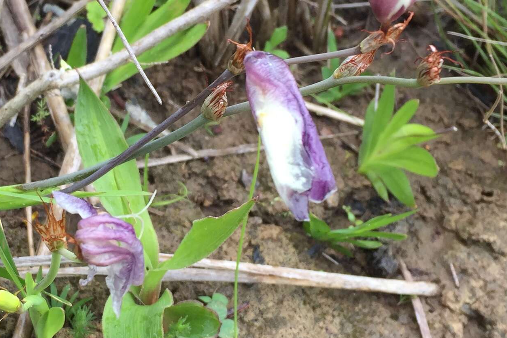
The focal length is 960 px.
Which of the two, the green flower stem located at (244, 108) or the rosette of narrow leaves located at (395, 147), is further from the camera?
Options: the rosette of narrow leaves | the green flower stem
the rosette of narrow leaves
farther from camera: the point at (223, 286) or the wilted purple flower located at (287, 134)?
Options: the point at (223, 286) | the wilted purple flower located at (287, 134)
the point at (223, 286)
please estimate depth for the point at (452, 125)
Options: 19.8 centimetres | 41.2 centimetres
41.2 centimetres
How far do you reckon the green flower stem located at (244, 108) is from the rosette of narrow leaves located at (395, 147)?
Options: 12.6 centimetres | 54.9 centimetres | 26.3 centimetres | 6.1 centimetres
12.6 centimetres
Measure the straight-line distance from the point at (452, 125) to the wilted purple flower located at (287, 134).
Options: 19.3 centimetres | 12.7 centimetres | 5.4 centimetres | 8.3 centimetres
19.3 centimetres
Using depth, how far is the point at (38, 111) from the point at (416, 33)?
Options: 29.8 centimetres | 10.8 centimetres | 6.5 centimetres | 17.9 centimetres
17.9 centimetres
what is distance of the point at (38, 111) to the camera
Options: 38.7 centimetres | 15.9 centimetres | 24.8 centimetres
38.7 centimetres
